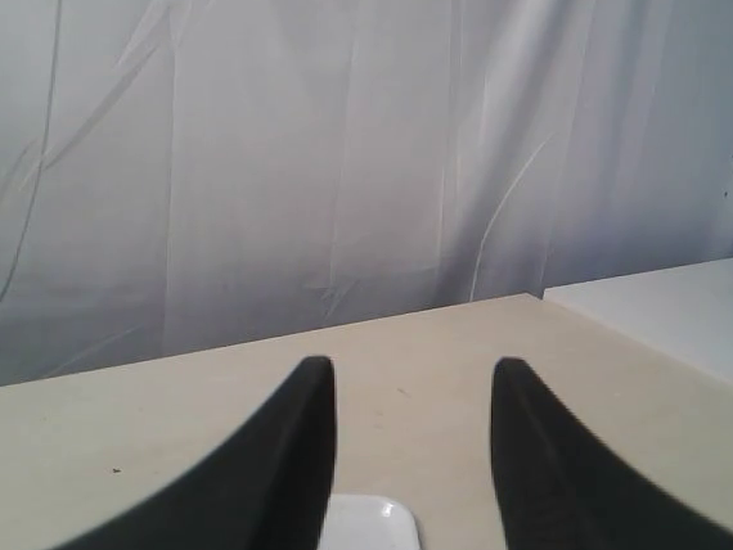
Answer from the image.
(1) How far does the hand need to go straight ahead to be even with the tray @ (372, 533), in metres?
Solution: Around 0.231m.
(2) Should the TCP slide left or right to align with the tray @ (372, 533)?
Solution: Left.
